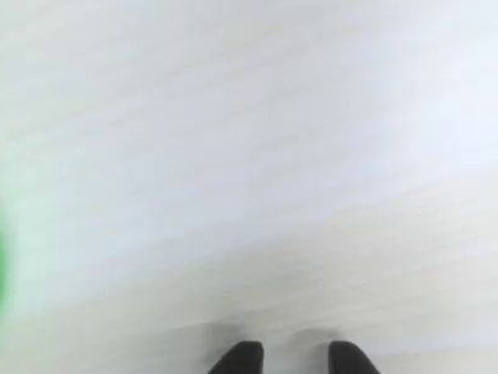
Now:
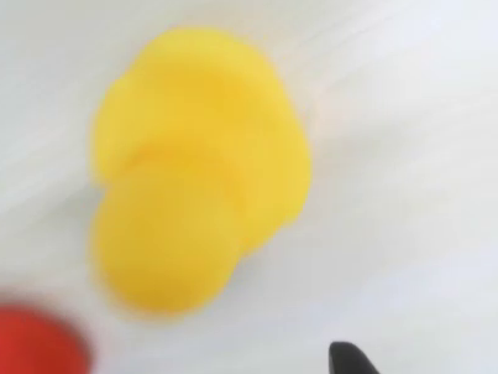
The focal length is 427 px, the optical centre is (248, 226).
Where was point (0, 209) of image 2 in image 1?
out of view
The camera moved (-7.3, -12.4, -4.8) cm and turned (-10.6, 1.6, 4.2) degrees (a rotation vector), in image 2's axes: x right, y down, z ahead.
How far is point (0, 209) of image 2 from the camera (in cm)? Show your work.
In image 1: out of view, so can't triangulate
Depth by eye ~ 18.5 cm
